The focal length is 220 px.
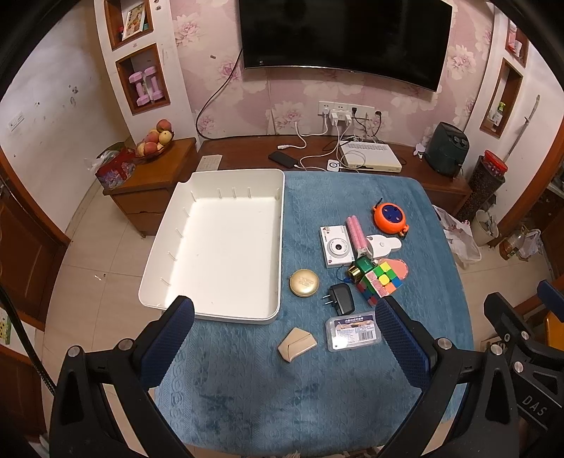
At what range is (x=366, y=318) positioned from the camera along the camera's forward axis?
1.068ft

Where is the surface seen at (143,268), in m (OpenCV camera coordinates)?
(-0.877, 0.204, 1.146)

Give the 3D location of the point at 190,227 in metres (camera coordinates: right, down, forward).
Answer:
(-0.216, -0.021, 0.474)

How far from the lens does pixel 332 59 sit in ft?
2.506

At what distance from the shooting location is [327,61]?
2.543 ft

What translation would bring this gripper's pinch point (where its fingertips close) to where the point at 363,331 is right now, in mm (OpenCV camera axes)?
(132, 122, 183)

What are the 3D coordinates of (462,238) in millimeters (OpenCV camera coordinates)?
(1187, 16, 1069)

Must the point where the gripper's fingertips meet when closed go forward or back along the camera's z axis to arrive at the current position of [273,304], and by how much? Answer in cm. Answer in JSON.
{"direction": "forward", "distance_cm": 24.4}

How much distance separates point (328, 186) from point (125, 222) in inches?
61.42

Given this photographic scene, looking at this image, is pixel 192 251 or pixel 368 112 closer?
pixel 192 251

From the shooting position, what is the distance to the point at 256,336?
0.344m

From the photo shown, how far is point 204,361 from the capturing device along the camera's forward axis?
1.034 feet

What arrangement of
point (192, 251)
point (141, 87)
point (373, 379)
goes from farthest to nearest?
point (141, 87) → point (192, 251) → point (373, 379)

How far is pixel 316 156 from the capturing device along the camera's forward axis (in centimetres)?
107.7

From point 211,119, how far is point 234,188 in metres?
0.907

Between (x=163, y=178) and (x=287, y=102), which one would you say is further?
(x=287, y=102)

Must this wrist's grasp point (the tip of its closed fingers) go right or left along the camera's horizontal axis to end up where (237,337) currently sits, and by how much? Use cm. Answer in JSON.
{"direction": "left", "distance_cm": 7.9}

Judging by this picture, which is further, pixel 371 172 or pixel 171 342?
pixel 371 172

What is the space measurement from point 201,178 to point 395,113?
119.4 cm

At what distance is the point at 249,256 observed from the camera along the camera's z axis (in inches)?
17.01

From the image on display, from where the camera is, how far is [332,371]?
1.001 feet

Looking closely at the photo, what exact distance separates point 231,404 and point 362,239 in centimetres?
39.9

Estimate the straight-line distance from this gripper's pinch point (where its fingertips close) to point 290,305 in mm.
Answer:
261

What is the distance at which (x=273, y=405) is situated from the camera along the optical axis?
0.902 feet

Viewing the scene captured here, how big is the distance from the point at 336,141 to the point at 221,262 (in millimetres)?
1056

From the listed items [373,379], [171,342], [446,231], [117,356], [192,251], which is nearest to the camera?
[117,356]

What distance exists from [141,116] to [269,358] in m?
1.345
